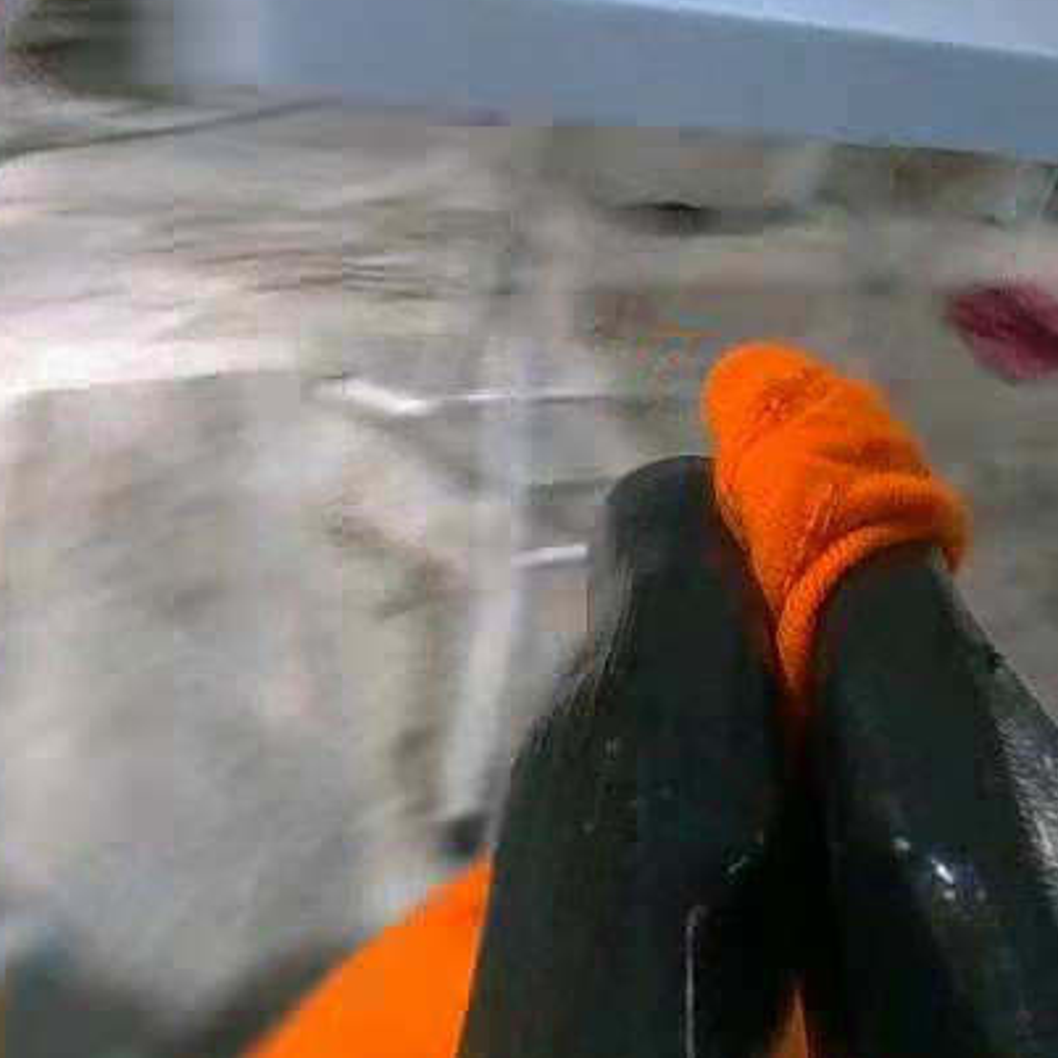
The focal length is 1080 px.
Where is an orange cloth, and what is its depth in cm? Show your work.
Pixel: (817, 472)
Edges: (740, 545), (940, 478)
Span in pixels = √((940 - 740)² + (545 - 478)²) = 211 px
Actual span ≈ 1.5 cm
Depth = focal length · actual span / span in pixels = 1080 · 1.5 / 211 = 7.7 cm
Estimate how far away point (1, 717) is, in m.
0.898
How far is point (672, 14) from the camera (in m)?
0.375
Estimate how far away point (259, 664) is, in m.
0.993
